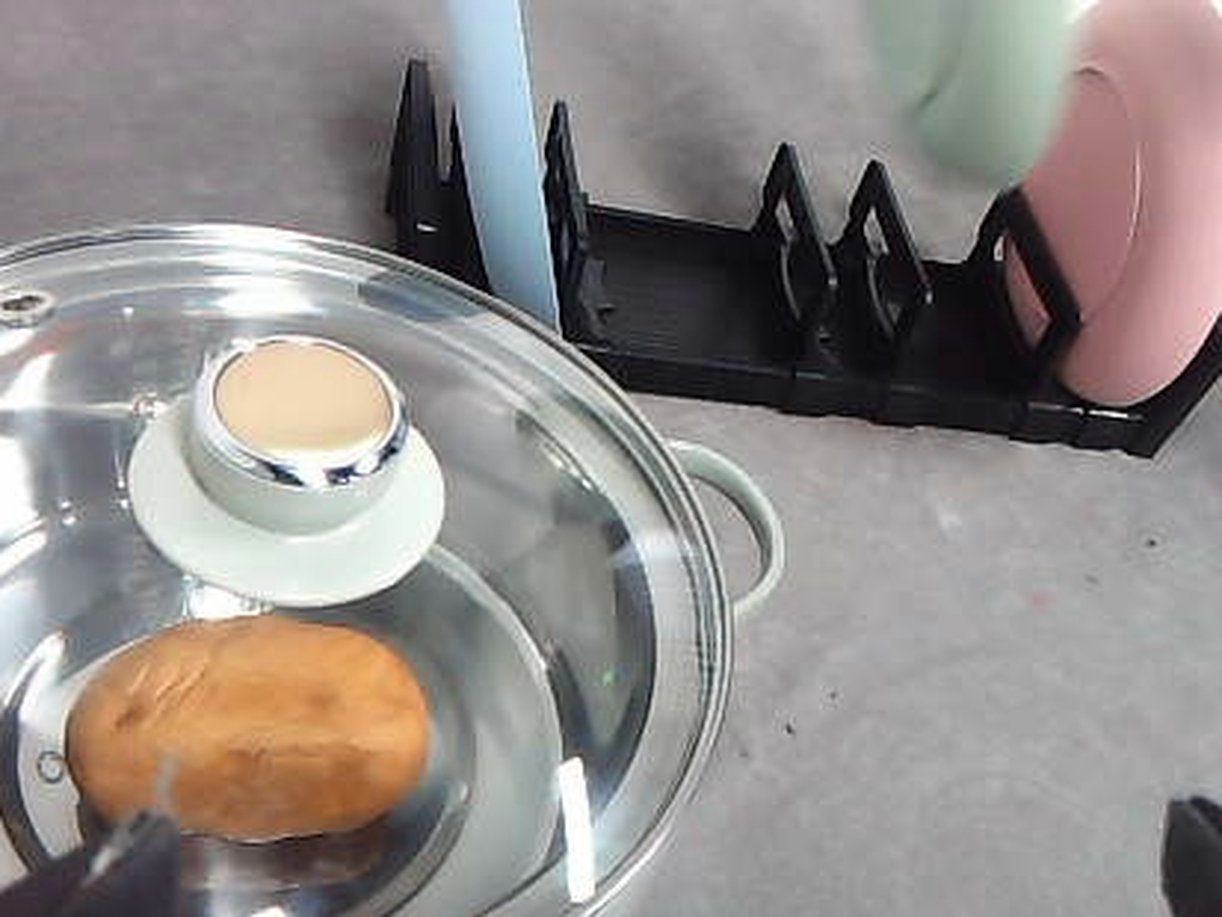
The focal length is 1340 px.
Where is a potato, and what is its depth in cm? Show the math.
Pixel: (250, 729)
Endpoints: (66, 729), (433, 729)
Apparent span = 433 − 66 = 367 px
Actual span ≈ 9.5 cm
Depth = focal length × actual span ÷ apparent span = 1340 × 9.5 ÷ 367 = 34.7 cm
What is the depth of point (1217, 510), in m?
0.710
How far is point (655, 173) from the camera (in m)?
0.758
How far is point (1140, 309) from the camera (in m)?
0.609
